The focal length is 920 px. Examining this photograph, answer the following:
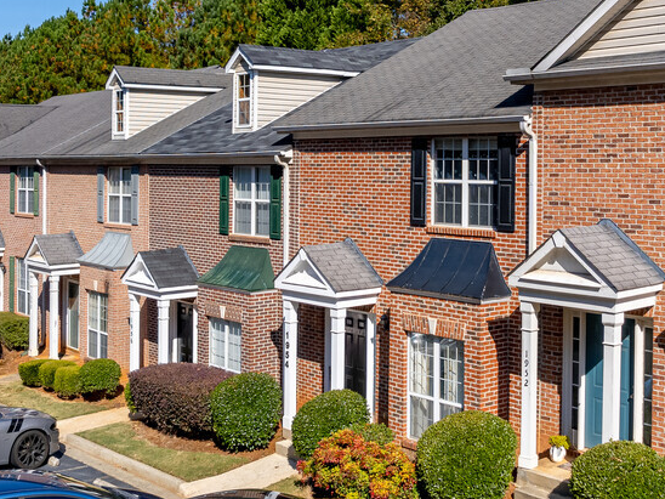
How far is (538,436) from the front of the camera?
15.9 m

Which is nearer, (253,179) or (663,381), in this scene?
(663,381)

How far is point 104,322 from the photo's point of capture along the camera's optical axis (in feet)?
89.0

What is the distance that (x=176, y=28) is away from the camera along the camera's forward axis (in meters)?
60.1

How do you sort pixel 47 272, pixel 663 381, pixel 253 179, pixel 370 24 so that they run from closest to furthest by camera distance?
1. pixel 663 381
2. pixel 253 179
3. pixel 47 272
4. pixel 370 24

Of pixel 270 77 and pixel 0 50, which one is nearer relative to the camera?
pixel 270 77

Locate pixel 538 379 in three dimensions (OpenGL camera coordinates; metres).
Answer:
(3.49, -2.17, -15.68)

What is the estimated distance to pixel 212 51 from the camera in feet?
164

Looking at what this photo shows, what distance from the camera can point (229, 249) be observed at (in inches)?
880

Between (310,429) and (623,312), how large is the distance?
633 centimetres

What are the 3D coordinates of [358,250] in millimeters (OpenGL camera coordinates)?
(543, -2, -18763)

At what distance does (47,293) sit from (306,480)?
15949mm

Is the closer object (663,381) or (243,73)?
(663,381)

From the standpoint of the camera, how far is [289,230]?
20.6 metres

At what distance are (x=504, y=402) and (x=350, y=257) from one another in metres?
4.30

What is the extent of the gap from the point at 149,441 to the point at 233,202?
19.2 feet

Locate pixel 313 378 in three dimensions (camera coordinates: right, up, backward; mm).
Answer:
(-382, -2689, -19828)

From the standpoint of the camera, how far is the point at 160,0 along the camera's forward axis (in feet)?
208

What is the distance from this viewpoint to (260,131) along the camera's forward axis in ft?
73.8

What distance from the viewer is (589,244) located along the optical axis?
1371 centimetres

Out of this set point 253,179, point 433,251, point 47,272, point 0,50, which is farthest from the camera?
point 0,50

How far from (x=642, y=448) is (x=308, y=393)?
8580mm

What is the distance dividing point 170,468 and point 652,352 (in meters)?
9.40
